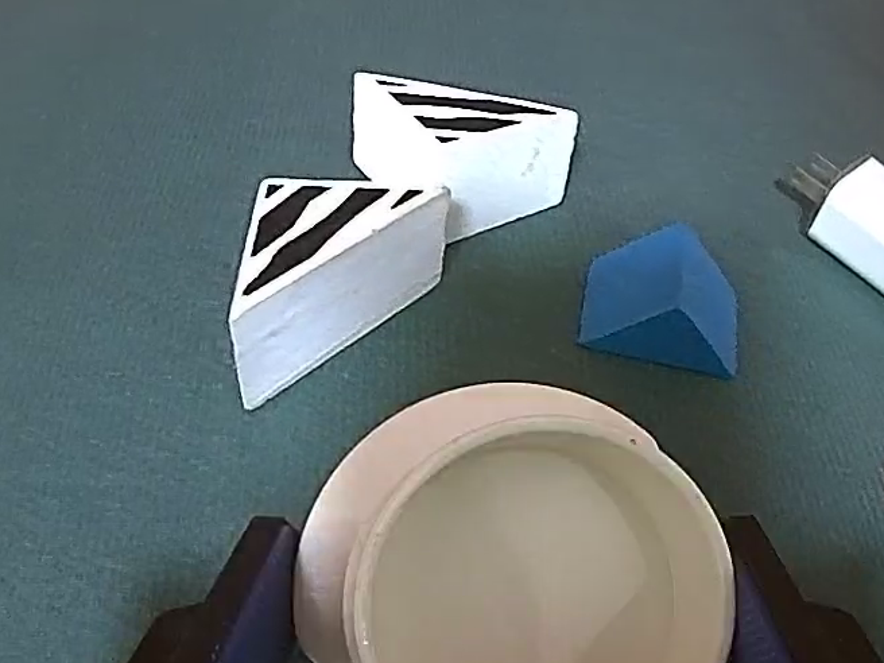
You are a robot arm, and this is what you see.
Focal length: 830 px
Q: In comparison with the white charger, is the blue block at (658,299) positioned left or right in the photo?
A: Left
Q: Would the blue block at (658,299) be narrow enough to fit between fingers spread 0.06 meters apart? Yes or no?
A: Yes
